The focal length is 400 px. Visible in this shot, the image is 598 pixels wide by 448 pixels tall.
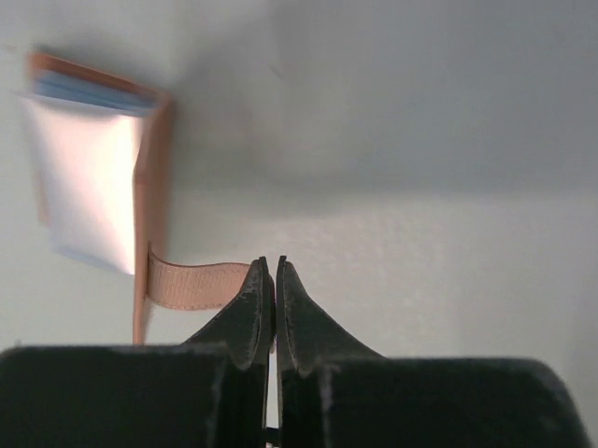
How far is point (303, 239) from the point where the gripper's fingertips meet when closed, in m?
0.046

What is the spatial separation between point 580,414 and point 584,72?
0.152 meters

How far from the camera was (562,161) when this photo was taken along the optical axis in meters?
0.149

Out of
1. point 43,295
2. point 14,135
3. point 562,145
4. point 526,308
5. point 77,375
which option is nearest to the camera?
point 77,375

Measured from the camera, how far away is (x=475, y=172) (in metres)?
0.159

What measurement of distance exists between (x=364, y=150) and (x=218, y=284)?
0.106m

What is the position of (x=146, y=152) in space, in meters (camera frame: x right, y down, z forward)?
(-0.069, -0.032, 0.177)

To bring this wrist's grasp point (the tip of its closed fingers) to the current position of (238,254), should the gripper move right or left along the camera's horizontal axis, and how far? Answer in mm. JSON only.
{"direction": "left", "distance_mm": 22}

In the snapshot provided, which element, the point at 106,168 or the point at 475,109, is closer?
the point at 475,109

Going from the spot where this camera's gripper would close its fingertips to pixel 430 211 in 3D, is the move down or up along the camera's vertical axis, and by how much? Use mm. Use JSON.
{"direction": "up", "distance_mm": 22}

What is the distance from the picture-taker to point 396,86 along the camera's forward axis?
15.4 cm

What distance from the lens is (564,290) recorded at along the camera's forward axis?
0.168 m

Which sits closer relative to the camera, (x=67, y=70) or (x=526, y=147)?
(x=526, y=147)

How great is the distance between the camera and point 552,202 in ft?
0.509

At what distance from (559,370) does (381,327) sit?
7.8 cm

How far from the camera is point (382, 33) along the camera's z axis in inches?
5.82

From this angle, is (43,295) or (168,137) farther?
(43,295)

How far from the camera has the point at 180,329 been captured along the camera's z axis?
0.246 meters

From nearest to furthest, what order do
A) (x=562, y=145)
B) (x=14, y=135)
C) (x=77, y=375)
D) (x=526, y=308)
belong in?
(x=77, y=375), (x=562, y=145), (x=526, y=308), (x=14, y=135)

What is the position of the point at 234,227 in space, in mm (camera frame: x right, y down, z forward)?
(-32, 2, 202)

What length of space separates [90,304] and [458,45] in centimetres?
25.7

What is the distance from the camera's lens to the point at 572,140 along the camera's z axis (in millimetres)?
145

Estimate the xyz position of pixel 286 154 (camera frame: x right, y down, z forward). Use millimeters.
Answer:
(-6, -31, 178)

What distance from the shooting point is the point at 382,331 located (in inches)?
7.96

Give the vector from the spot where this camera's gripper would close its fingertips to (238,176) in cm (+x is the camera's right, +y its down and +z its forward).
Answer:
(-1.9, -3.9, 4.0)

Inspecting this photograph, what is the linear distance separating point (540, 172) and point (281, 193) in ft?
0.338

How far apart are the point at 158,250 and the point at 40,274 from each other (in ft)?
0.364
